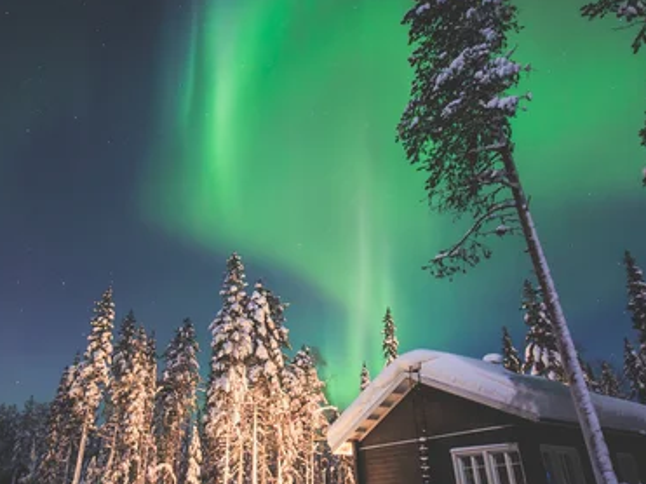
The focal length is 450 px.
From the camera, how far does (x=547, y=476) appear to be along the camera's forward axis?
46.7 feet

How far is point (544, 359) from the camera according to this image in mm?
34049

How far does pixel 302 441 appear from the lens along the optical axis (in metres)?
43.3

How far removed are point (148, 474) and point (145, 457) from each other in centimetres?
327

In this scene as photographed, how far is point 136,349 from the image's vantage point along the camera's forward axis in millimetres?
41580

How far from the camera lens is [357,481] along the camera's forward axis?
18.9 meters

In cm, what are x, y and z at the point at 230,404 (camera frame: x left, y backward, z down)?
(646, -2949, 1133)

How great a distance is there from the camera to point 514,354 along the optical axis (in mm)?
47989

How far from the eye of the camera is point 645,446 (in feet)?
64.1

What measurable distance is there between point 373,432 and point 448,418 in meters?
3.89

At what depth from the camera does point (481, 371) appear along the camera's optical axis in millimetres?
15549

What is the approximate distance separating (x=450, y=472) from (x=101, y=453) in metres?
53.2

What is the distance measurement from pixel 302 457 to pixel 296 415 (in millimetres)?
9225

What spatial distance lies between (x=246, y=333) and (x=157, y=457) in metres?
27.9

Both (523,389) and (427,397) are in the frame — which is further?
(427,397)

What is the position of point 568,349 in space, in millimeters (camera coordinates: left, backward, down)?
(-5124, -9668, 2311)

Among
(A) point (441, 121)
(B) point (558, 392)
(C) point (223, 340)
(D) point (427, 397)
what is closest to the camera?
(A) point (441, 121)

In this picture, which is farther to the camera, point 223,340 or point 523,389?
point 223,340

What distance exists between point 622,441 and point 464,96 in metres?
16.2

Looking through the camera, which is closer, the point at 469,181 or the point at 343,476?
the point at 469,181

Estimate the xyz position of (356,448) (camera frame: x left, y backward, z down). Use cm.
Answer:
(-142, -1933, 929)

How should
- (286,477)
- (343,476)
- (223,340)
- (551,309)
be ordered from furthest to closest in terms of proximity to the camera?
(343,476) > (286,477) > (223,340) > (551,309)

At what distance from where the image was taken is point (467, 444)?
624 inches
